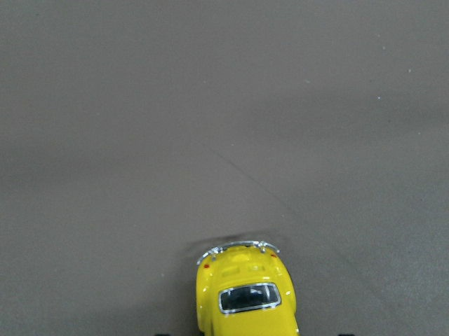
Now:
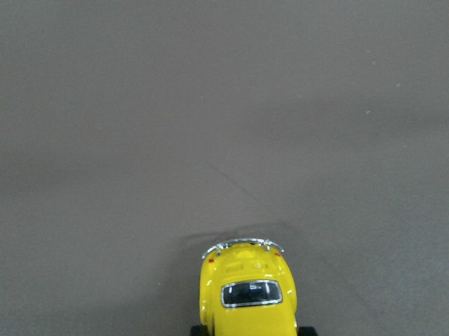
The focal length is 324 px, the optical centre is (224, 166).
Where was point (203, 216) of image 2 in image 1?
[244, 180]
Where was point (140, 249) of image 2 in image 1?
[165, 219]
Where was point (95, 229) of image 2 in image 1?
[108, 192]
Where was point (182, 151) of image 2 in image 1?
[217, 99]
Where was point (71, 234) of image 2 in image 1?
[77, 198]
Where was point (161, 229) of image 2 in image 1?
[190, 195]
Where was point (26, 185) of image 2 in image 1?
[20, 135]
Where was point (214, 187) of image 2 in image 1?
[257, 144]
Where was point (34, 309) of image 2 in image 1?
[31, 290]
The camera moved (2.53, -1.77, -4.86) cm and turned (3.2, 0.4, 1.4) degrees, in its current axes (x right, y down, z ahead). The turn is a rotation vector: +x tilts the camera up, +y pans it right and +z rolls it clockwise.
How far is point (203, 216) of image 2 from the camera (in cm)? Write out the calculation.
In image 1: (244, 180)
Lens distortion: small
Corrected for the turn = (244, 180) rotated by (-3.2, -0.4, -1.4) degrees = (242, 198)
Disparity in x = 242 - 203 = 39 px
Pixels from centre = 242 - 224 = 18 px
Depth = (focal length * move right - pixels from centre * move ahead) / disparity = (324 * 2.53 - 18 * (-4.86)) / 39 = (819.72 - (-87.48)) / 39 = 907.2 / 39 = 23.3 cm
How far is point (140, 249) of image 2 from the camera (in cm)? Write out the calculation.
In image 1: (165, 219)
Lens distortion: small
Corrected for the turn = (165, 219) rotated by (-3.2, -0.4, -1.4) degrees = (164, 239)
Disparity in x = 164 - 140 = 24 px
Pixels from centre = 164 - 224 = -60 px
Depth = (focal length * move right - pixels from centre * move ahead) / disparity = (324 * 2.53 - (-60) * (-4.86)) / 24 = (819.72 - 291.6) / 24 = 528.12 / 24 = 22.0 cm
